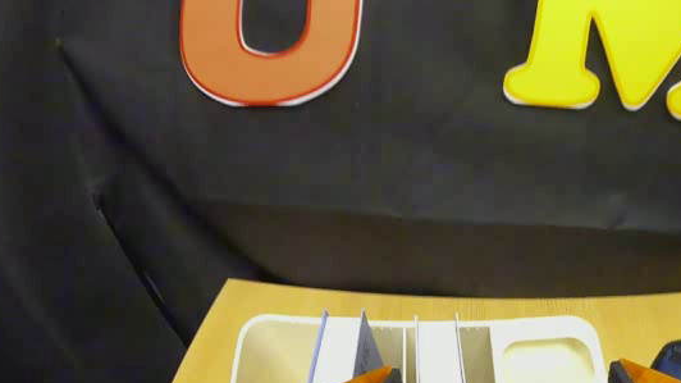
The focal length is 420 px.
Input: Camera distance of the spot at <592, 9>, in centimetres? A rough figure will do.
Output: 30 cm.
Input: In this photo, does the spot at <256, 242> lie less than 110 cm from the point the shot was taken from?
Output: Yes.
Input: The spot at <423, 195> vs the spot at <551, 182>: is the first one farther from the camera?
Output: Yes.
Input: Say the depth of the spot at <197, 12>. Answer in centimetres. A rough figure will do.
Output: 45 cm.
